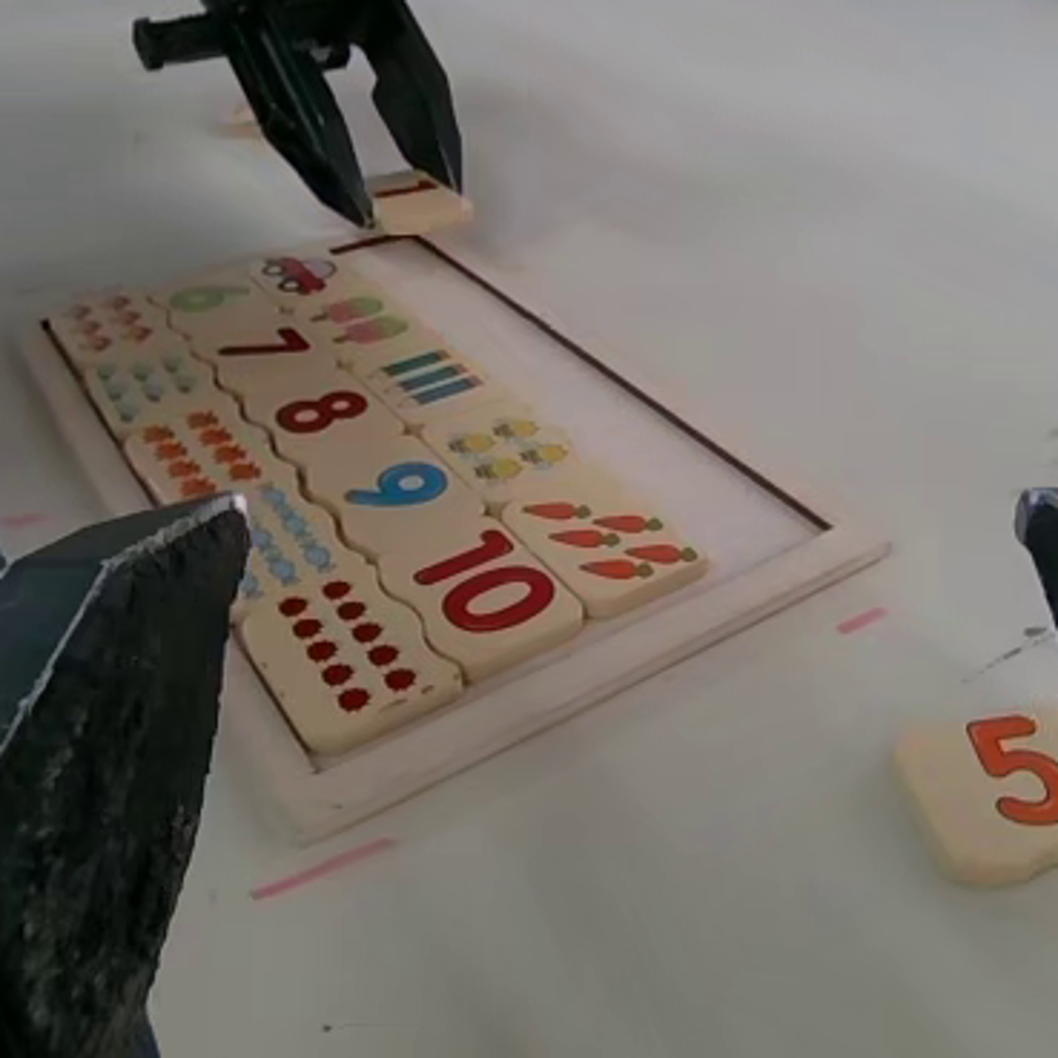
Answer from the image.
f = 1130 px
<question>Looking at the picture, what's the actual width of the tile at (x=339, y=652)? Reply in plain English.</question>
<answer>Maybe 28 mm.</answer>
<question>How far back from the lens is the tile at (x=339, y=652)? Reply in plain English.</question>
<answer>The tile at (x=339, y=652) sits about 194 mm away.</answer>
